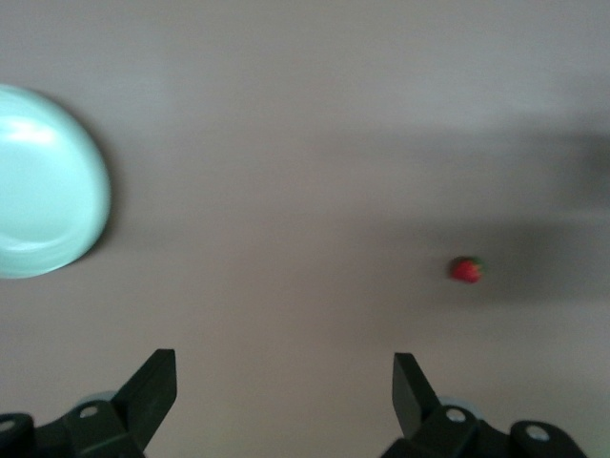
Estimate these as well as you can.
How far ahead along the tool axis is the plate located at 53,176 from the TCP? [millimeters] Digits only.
244
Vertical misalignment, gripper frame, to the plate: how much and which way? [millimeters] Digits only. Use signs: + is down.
-103
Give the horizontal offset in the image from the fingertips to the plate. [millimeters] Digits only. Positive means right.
-267
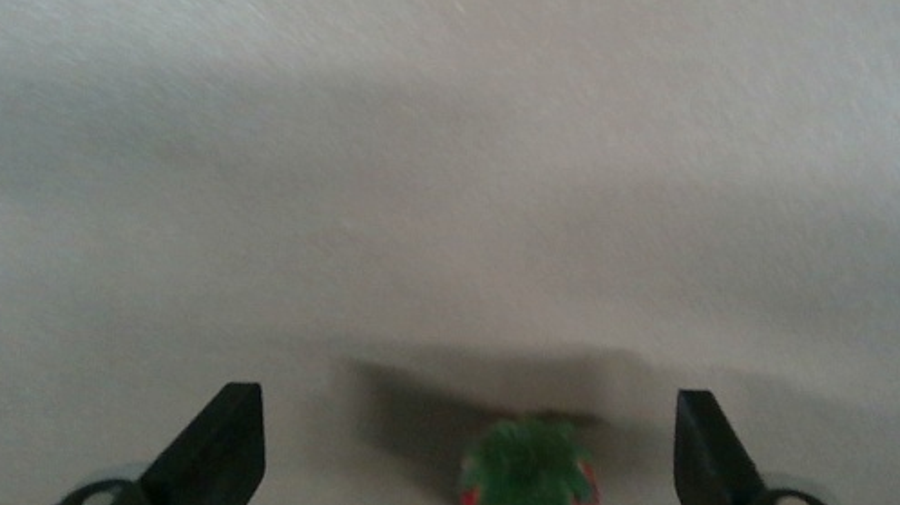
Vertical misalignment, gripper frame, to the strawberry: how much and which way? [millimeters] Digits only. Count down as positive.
+3
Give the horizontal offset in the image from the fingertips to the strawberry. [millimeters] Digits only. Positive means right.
+13
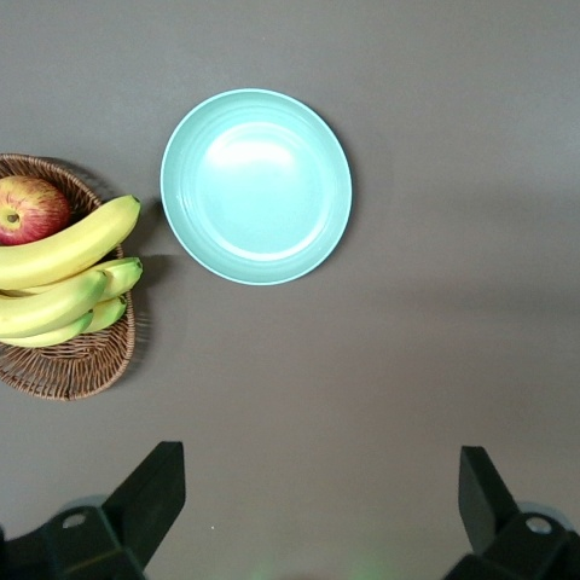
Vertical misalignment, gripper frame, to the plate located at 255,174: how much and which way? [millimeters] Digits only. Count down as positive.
-160
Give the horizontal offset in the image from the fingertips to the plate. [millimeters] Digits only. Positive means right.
-92
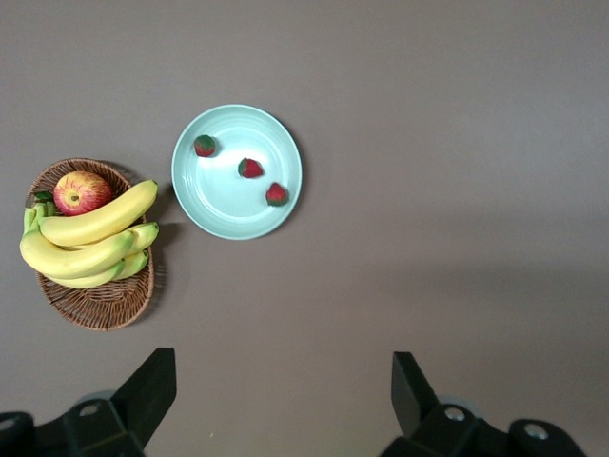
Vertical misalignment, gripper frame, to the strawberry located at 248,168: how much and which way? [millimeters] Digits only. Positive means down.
-122
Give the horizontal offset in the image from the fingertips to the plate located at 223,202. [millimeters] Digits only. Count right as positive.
-122
